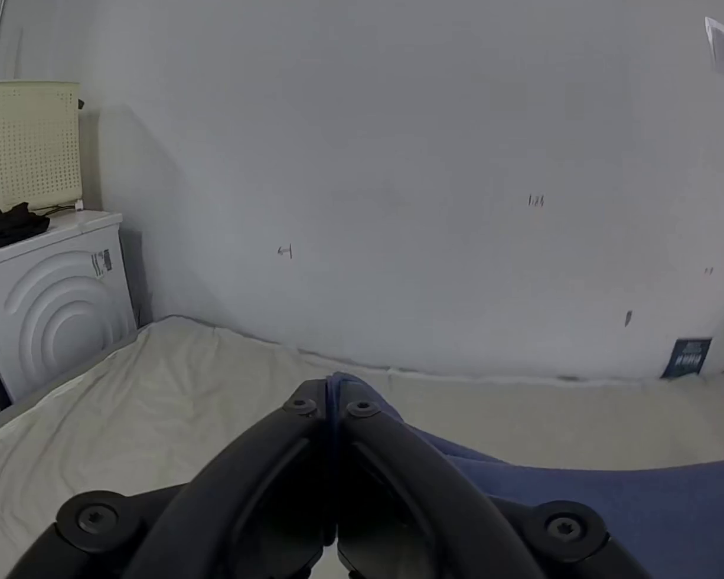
I want to know how far pixel [196, 33] is from the camera. Answer: That's 73.4 centimeters.
What depth would a depth sensor at the camera report for pixel [190, 73]? Answer: Around 79.1 centimeters.
Estimate the distance between the camera and pixel [304, 392]. Answer: About 10.4 centimeters from the camera.
What distance is pixel [496, 385] from the camera at? Answer: About 82.3 centimeters.
